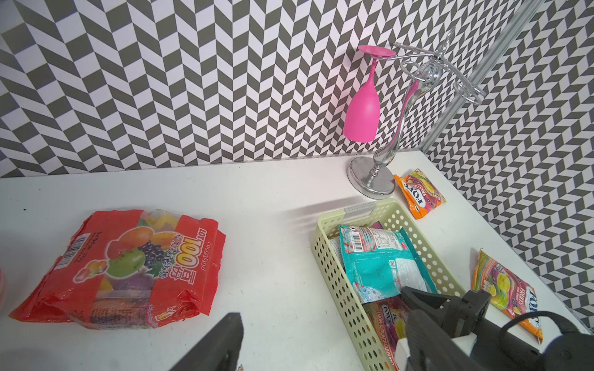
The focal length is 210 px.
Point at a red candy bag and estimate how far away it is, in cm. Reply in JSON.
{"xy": [128, 266], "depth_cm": 26.5}
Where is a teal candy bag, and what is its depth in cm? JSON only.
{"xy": [379, 266], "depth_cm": 36.7}
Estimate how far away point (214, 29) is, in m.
0.324
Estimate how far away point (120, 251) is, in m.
0.276
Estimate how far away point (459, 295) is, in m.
0.374
